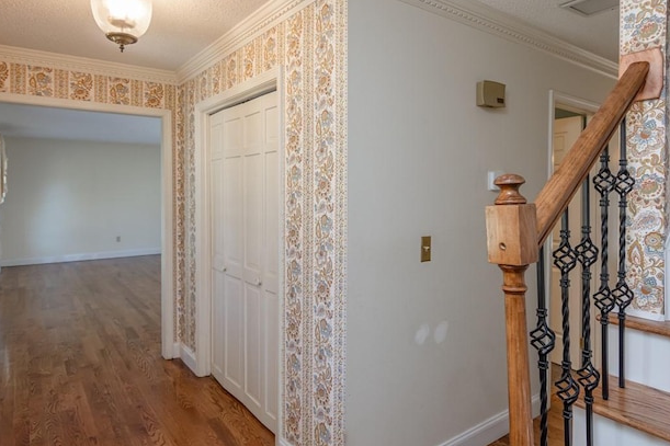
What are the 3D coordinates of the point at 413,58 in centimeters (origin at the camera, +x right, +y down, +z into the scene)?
(37, -77, 202)

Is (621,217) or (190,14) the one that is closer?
(621,217)

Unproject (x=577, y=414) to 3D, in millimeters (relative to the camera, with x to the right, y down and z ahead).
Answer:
(703, 557, 1249)

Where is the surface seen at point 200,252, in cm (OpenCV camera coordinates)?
(-102, 22, 323)

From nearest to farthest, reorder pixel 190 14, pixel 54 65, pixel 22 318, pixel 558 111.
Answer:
pixel 190 14, pixel 54 65, pixel 558 111, pixel 22 318

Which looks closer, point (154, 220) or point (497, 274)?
point (497, 274)

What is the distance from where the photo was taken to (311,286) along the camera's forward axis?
79.3 inches

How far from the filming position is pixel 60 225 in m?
8.47

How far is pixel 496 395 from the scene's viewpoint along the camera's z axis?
2513 mm

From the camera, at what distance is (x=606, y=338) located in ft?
4.11

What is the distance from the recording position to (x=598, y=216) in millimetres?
3384

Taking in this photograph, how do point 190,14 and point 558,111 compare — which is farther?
point 558,111

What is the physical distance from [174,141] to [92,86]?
0.70 m

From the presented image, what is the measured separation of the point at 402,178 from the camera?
201 cm

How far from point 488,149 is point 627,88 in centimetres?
109

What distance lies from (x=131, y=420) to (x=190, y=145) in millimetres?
1995

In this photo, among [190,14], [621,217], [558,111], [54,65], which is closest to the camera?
[621,217]

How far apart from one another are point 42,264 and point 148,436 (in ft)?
24.0

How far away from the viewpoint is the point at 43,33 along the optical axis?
2.64 meters

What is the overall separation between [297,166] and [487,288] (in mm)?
1272

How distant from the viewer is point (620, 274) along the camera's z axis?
1.31 metres

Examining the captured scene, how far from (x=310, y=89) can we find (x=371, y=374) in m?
1.33

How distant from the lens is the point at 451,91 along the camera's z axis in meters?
2.18
